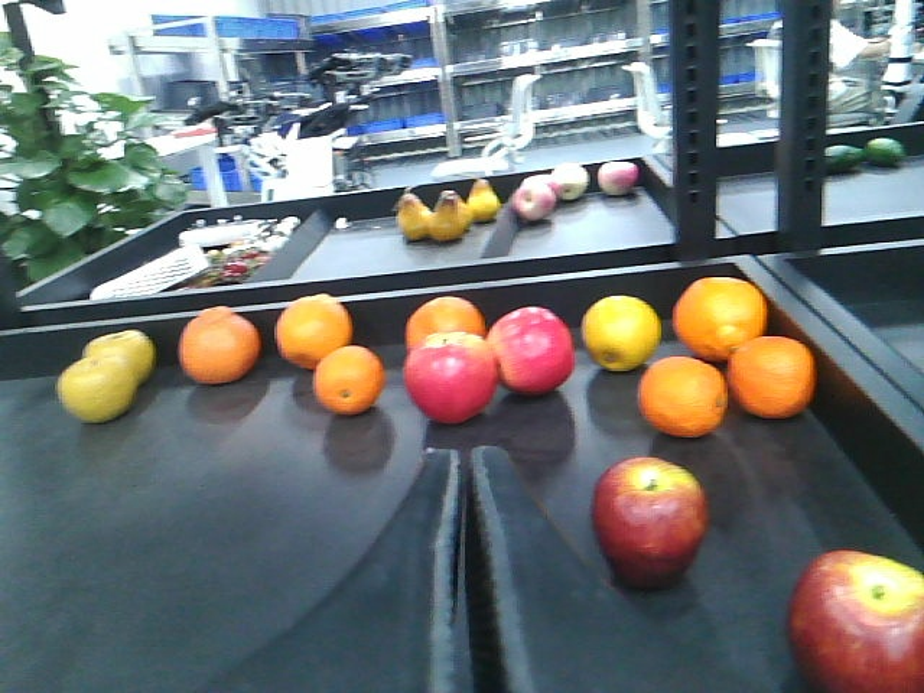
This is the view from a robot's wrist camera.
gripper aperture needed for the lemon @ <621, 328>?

8.4 cm

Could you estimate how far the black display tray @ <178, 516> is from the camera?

65.5 cm

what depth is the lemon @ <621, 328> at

76.8 cm

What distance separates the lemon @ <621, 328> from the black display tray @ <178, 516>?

47.6 cm

